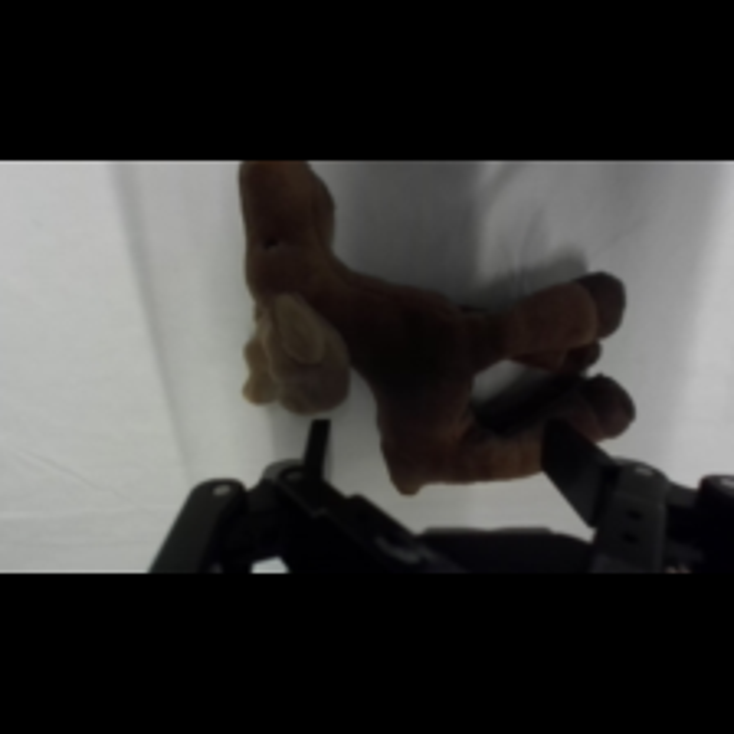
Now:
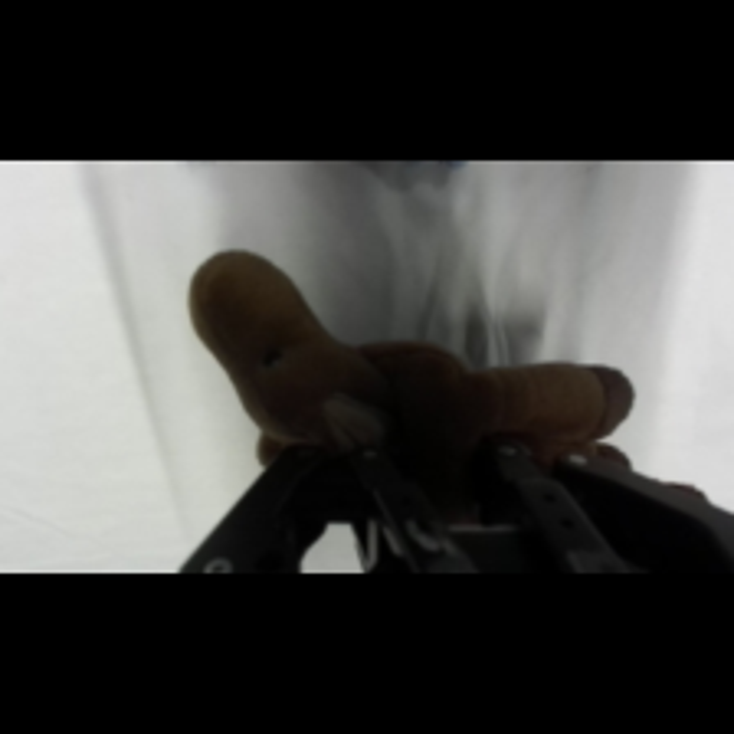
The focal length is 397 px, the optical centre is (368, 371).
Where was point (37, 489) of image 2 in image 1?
[63, 437]
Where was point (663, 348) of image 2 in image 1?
[697, 318]
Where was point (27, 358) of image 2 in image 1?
[56, 304]
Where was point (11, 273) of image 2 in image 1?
[42, 217]
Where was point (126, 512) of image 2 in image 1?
[147, 463]
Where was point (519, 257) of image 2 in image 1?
[552, 215]
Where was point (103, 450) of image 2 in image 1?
[126, 400]
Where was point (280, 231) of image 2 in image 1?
hidden
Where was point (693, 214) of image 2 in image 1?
out of view
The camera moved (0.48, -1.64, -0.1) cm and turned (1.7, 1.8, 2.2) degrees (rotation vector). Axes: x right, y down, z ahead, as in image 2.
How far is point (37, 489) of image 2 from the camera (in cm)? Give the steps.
Same point in image 1: (63, 437)
Lens distortion: small
With the camera's turn undone = (63, 437) rotated by (-1.7, -1.8, -2.2) degrees = (44, 463)
Shift in y = 463 - 489 = -26 px
Pixels from centre = 463 - 371 = 92 px
Depth = (focal length · move down - pixels from centre · move ahead) / shift = (397 · (-1.64) - 92 · (-0.1)) / (-26) = (-651.08 - (-9.2)) / (-26) = -641.88 / (-26) = 24.7 cm
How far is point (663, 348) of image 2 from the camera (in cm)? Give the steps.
Same point in image 1: (697, 318)
Lens distortion: small
With the camera's turn undone = (697, 318) rotated by (-1.7, -1.8, -2.2) degrees = (673, 319)
Shift in y = 319 - 348 = -29 px
Pixels from centre = 319 - 371 = -52 px
Depth = (focal length · move down - pixels from centre · move ahead) / shift = (397 · (-1.64) - (-52) · (-0.1)) / (-29) = (-651.08 - 5.2) / (-29) = -656.28 / (-29) = 22.6 cm
